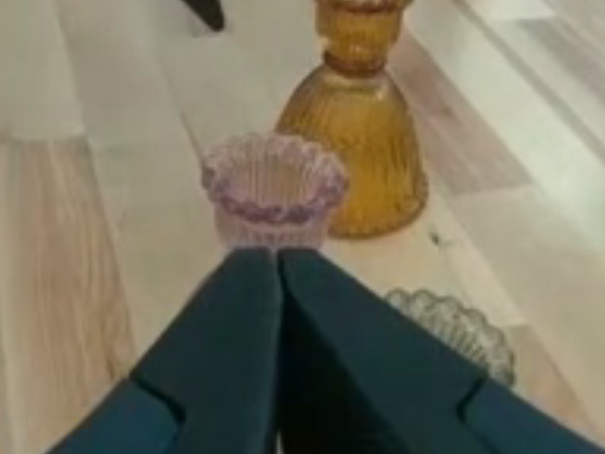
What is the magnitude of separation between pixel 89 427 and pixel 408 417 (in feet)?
0.070

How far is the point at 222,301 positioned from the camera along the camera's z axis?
9.1cm

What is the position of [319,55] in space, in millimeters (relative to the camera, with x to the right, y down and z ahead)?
(8, -90, 533)

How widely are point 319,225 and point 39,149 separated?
208mm

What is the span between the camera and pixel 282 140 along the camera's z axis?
0.970 ft

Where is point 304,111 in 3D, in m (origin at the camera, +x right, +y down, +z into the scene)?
(0.000, -0.046, 0.409)

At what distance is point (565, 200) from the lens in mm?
446

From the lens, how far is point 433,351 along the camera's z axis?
82 millimetres

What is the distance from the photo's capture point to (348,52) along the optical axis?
39.0 centimetres

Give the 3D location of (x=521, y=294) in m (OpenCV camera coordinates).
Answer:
(0.080, 0.024, 0.395)

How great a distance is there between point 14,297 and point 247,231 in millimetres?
131

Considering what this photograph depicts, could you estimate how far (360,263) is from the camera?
0.400 meters

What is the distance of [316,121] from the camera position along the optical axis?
40.5 centimetres

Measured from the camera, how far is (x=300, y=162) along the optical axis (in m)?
0.289

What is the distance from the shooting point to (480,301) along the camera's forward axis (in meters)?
0.390
